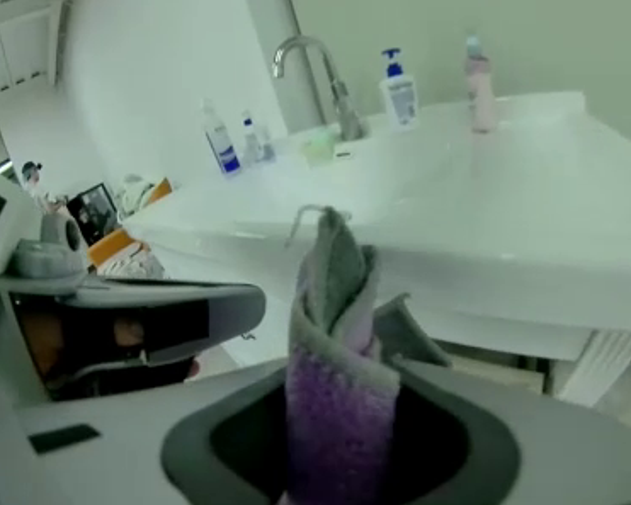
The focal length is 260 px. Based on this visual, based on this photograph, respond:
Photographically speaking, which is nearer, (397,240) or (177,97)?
(397,240)

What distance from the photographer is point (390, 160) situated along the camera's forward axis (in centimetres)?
50.2

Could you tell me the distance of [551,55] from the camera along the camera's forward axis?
365 mm

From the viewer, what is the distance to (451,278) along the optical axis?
14.1 cm

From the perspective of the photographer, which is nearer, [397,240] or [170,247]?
[397,240]

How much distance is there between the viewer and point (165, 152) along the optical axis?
1322 mm

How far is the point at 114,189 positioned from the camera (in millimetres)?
2621

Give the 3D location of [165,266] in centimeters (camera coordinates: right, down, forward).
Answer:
(-44.6, 4.6, 72.7)

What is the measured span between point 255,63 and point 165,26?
0.58 m

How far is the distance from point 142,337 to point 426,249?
0.15 m

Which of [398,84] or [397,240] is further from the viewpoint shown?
[398,84]

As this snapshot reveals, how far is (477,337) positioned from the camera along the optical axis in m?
0.21

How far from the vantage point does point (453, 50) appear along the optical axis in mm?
502

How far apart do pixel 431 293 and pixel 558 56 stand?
2.444 feet

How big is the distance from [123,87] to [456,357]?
2.05 m

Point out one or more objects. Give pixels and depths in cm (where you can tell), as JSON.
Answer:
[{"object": "blue label", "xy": [397, 89], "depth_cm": 42.5}, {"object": "cloth", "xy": [335, 419]}, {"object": "small pink bottle", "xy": [477, 80], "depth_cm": 34.1}]

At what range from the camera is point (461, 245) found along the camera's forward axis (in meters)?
0.14

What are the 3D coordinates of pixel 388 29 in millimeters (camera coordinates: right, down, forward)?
(193, -633, 556)
